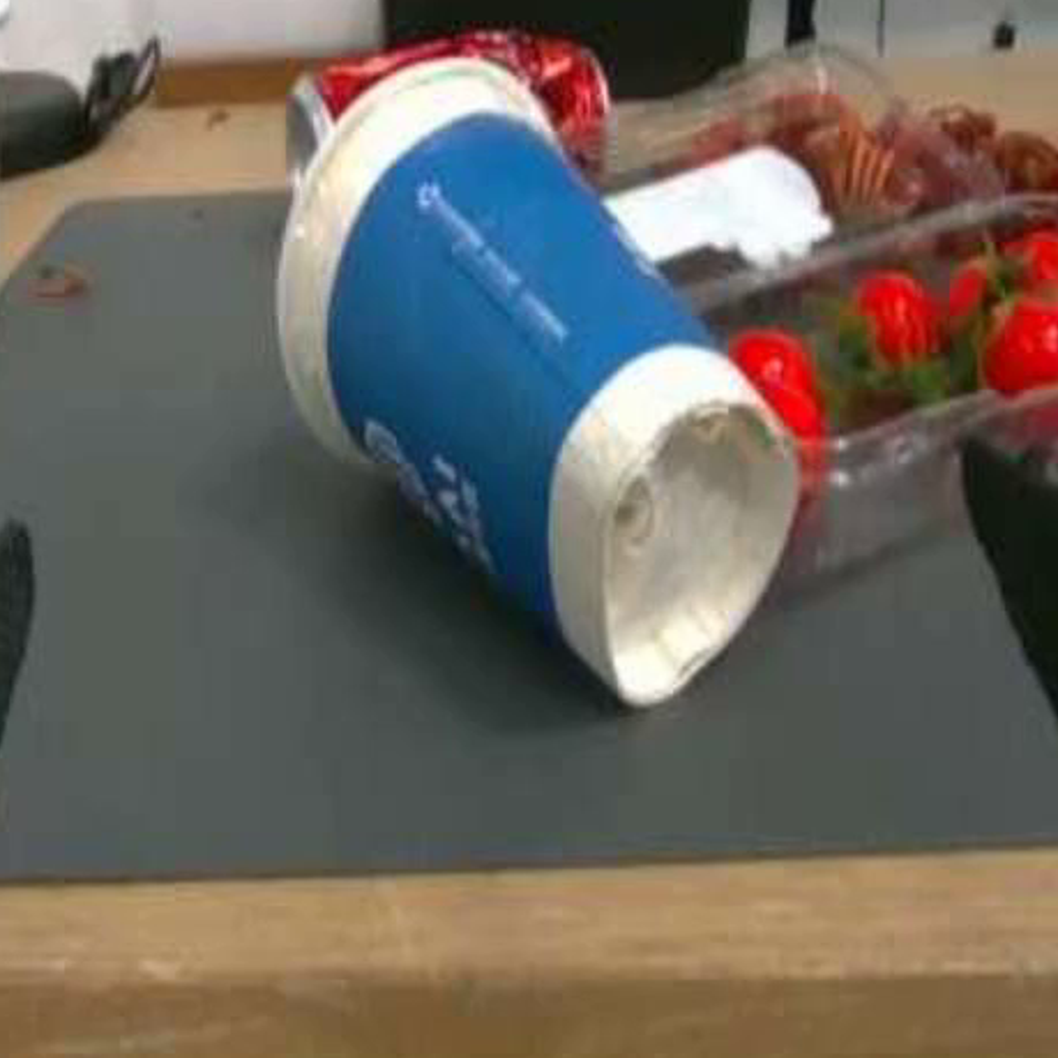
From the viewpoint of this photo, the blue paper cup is 238 millimetres away.
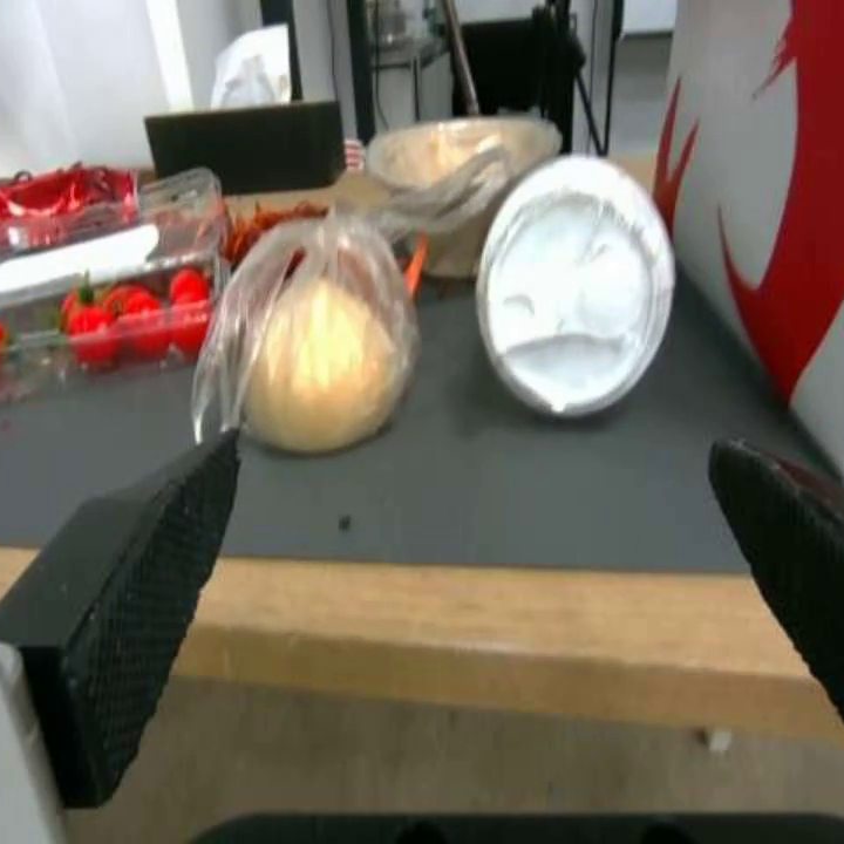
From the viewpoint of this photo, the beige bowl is 490 millimetres away.
